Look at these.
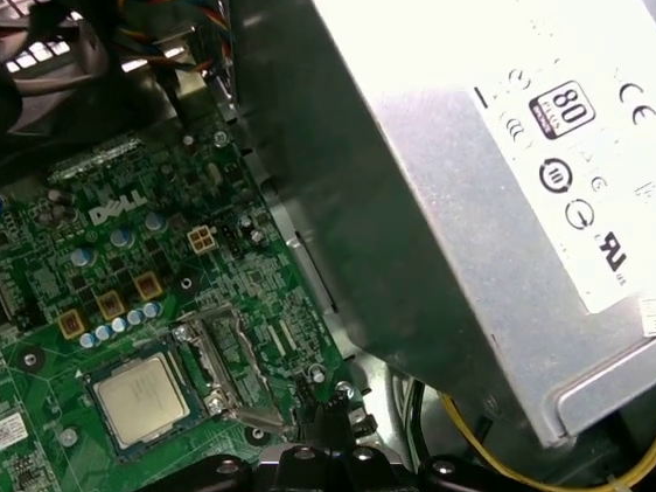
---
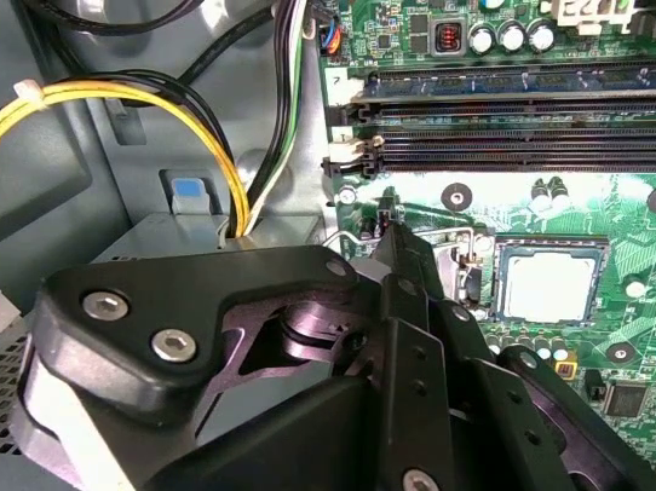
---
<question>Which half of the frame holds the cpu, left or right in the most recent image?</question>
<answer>Right</answer>
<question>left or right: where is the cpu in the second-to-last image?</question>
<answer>Left</answer>
